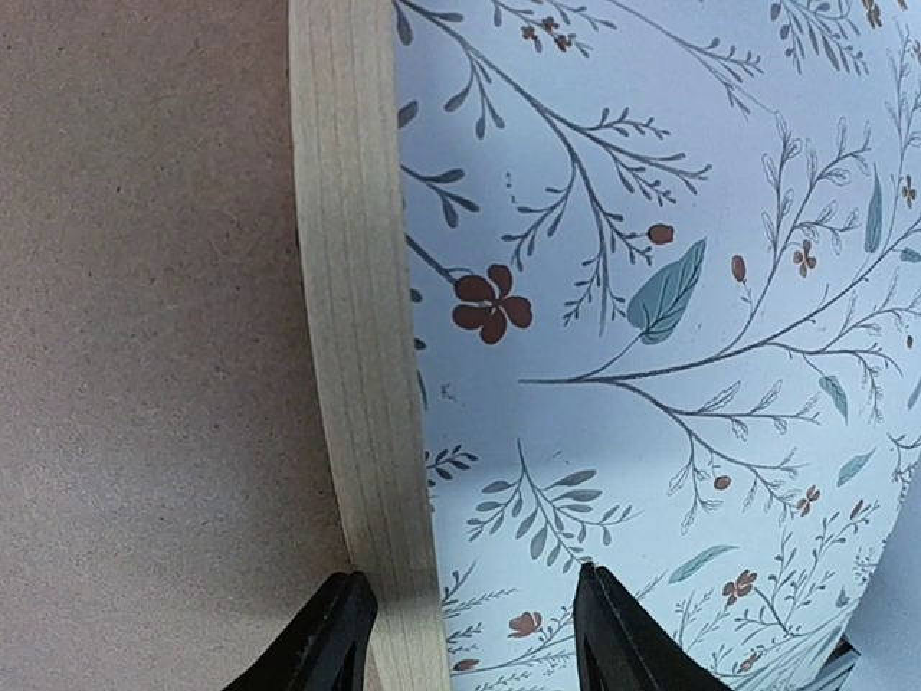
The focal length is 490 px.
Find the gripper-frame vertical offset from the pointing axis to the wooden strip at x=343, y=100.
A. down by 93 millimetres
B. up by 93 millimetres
B. up by 93 millimetres
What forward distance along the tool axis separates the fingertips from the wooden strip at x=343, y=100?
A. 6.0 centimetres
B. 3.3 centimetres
B. 3.3 centimetres
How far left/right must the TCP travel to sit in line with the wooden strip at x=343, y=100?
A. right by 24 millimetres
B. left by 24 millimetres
B. left by 24 millimetres
